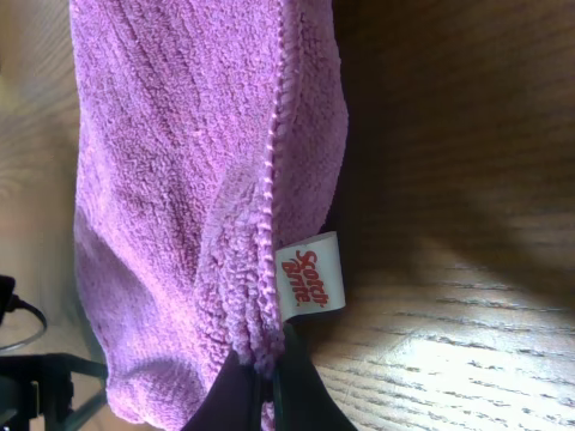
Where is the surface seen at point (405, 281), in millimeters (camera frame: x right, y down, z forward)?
(35, 20, 119)

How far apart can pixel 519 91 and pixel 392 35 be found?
0.037 m

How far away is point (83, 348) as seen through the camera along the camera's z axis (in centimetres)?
33.7

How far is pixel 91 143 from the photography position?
19.8 centimetres

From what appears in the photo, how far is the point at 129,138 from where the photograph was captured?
0.588 feet

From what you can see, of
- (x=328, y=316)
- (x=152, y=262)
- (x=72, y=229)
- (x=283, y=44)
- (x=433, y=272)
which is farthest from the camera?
(x=72, y=229)

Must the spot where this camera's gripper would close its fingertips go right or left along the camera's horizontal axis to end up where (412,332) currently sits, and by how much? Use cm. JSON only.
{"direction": "right", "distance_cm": 4.4}

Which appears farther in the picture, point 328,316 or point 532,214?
point 328,316

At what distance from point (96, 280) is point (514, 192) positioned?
24.9 centimetres

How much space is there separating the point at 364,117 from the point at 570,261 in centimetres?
6.4

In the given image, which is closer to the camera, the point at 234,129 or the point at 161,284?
the point at 234,129

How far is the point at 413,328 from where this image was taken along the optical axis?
0.391 feet

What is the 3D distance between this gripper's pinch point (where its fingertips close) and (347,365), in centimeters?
5.5

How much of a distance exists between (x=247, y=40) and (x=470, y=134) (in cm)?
8.3

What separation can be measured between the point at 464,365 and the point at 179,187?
127mm

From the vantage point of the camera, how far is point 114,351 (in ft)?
0.841

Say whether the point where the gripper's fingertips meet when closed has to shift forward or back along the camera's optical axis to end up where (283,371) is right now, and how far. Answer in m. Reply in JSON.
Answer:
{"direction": "back", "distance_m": 0.025}

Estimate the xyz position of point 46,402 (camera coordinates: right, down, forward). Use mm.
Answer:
(-186, 145, 285)

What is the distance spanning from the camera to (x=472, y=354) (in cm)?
10.9

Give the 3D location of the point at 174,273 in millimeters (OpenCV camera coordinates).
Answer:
(-53, 27, 177)

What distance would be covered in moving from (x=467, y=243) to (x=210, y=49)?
0.115 metres

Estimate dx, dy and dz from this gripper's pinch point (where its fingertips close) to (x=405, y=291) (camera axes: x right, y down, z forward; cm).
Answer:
(4.2, -1.2, 2.5)

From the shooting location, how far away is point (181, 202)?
0.172 metres

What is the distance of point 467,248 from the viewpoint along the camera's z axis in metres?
0.106

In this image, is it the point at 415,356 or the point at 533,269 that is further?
the point at 415,356

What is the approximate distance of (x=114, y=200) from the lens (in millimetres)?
191

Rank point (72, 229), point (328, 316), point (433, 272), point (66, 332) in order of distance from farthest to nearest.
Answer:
1. point (66, 332)
2. point (72, 229)
3. point (328, 316)
4. point (433, 272)
